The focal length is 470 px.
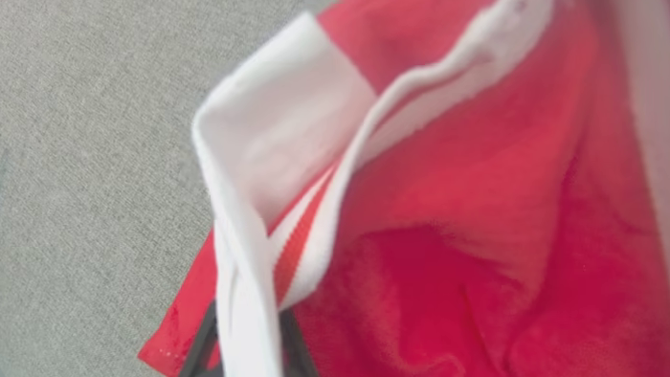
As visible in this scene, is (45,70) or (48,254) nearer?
(48,254)

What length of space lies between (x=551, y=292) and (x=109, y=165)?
0.18m

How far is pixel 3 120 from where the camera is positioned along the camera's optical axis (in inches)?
9.98

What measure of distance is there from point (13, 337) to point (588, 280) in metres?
0.25

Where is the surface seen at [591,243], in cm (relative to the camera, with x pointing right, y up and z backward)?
(6.1, -1.4, -12.6)

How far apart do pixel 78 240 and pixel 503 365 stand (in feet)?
0.59

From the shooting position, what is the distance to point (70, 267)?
201 millimetres

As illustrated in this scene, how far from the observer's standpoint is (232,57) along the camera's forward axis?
0.20 metres

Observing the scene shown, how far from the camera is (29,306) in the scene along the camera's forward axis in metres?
0.21

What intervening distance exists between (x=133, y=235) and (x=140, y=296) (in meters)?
0.03

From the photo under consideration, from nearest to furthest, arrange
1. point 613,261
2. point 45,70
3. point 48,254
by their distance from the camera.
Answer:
point 613,261 < point 48,254 < point 45,70

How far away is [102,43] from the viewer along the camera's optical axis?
23.5cm

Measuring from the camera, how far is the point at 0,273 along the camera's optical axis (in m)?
0.22

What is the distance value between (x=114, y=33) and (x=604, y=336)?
23.6cm

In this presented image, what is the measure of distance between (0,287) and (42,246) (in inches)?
1.69

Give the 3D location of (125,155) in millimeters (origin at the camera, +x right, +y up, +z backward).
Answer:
(-93, 16, -204)

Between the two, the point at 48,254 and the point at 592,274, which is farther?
the point at 48,254

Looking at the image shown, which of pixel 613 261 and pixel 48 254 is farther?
pixel 48 254

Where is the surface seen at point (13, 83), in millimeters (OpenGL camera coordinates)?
(-186, 64, -258)

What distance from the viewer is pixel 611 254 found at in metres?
0.12

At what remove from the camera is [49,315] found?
0.20 metres

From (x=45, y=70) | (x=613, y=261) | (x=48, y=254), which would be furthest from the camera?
(x=45, y=70)

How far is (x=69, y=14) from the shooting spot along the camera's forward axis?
0.26 m
